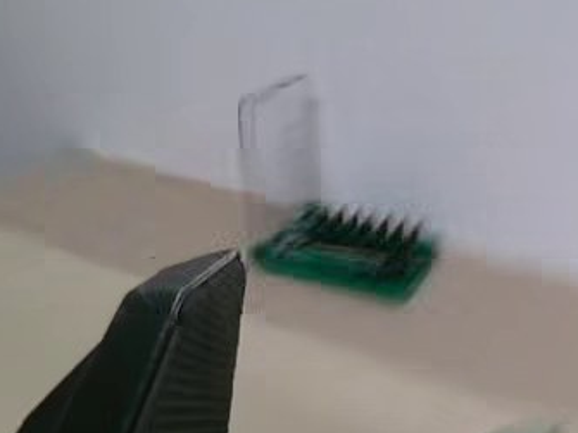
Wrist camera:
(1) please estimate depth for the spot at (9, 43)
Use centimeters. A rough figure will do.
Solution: Estimated at 89 centimeters.
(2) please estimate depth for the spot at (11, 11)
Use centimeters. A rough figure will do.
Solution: Estimated at 87 centimeters.
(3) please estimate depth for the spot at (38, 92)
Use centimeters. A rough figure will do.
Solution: Estimated at 89 centimeters.
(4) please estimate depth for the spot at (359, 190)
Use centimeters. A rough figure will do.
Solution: Estimated at 69 centimeters.
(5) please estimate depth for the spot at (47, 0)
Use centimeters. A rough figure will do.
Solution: Estimated at 84 centimeters.
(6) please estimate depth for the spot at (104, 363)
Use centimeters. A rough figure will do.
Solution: Estimated at 7 centimeters.
